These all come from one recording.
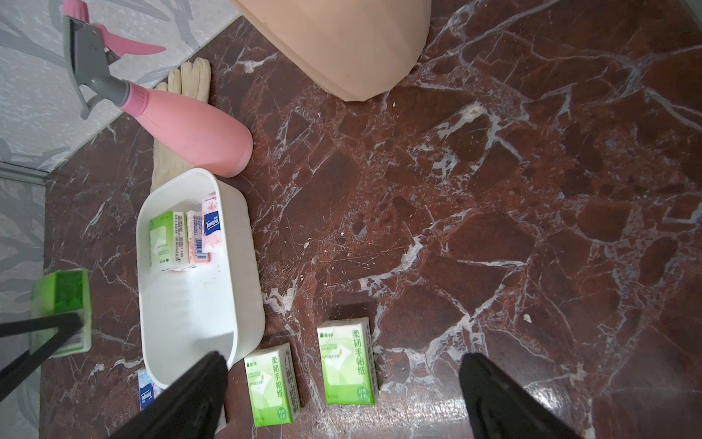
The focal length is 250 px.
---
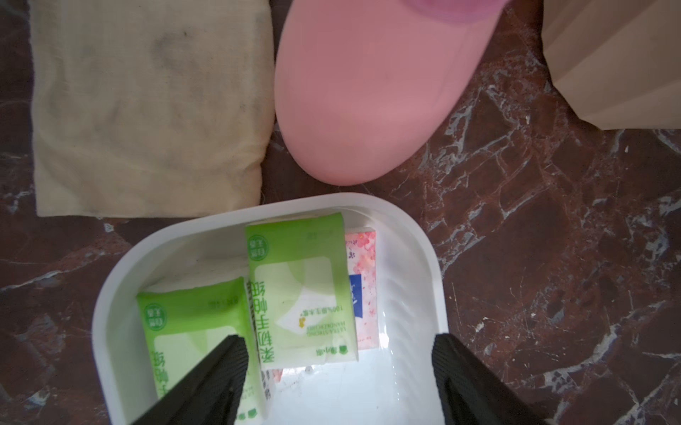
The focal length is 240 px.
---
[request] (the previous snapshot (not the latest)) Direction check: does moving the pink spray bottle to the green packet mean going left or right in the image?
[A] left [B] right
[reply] B
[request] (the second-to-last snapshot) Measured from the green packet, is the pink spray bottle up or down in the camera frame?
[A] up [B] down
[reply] A
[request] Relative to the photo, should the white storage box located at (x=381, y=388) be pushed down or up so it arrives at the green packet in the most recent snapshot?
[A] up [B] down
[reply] A
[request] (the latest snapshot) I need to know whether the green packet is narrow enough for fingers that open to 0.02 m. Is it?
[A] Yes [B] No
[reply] B
